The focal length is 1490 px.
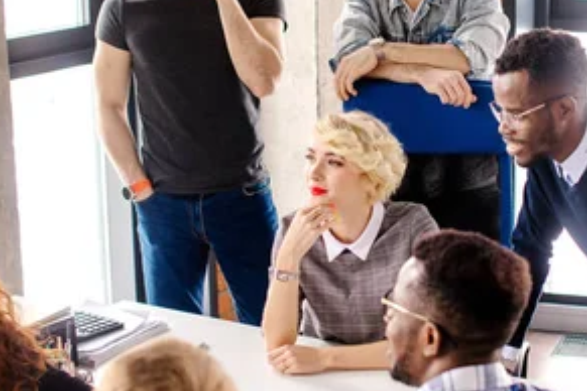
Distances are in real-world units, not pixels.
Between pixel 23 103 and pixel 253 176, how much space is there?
98 centimetres

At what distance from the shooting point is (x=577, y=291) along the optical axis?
6.04 meters

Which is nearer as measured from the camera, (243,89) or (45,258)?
(243,89)

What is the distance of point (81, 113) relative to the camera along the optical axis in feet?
17.1

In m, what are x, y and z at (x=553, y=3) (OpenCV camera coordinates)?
(1.03, -0.77, 5.86)

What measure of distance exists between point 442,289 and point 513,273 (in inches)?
4.6

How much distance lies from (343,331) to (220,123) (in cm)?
94

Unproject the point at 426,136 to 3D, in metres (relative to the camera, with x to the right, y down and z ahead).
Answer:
(0.35, -0.16, 3.94)

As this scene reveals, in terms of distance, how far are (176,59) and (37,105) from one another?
0.90 meters

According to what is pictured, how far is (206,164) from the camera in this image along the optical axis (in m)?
4.29

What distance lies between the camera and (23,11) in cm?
488

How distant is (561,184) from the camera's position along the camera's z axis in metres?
3.21

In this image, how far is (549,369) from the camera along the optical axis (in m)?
5.53

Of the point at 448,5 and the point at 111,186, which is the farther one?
the point at 111,186

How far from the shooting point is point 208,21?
13.9 ft

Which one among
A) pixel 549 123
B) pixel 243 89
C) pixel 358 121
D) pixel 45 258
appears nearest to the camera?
pixel 549 123

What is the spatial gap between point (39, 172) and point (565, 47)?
2460 millimetres

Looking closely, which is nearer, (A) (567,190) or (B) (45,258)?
(A) (567,190)

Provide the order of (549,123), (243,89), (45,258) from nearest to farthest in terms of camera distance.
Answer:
(549,123) < (243,89) < (45,258)

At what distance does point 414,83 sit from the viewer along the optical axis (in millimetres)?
3996

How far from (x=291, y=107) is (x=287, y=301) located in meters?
1.92

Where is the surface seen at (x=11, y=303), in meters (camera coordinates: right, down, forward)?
(-0.56, 0.21, 2.99)

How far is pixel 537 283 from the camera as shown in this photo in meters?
3.26
